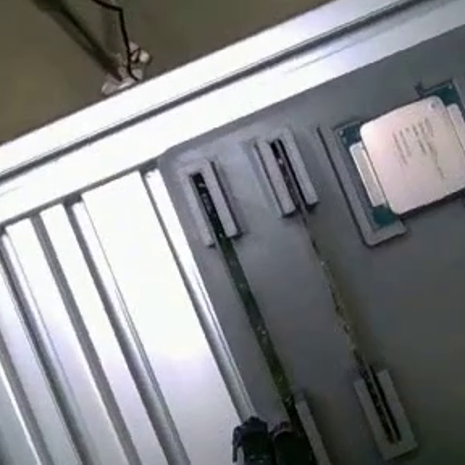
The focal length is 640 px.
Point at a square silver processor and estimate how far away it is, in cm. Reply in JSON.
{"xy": [417, 152], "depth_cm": 26.6}
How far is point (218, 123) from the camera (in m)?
0.292
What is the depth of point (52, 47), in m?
1.163
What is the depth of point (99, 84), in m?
1.158
